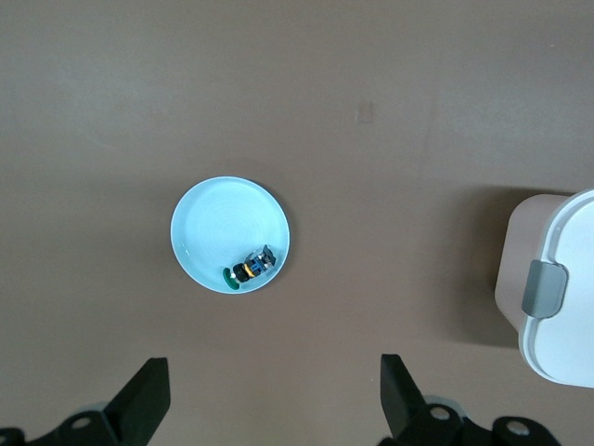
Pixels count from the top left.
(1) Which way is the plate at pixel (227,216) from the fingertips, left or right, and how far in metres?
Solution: To line the gripper up with the plate, it needs to move 0.102 m to the left.
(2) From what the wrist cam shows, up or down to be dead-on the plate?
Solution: Per the wrist feed, pointing the jaws at the plate needs a move up.
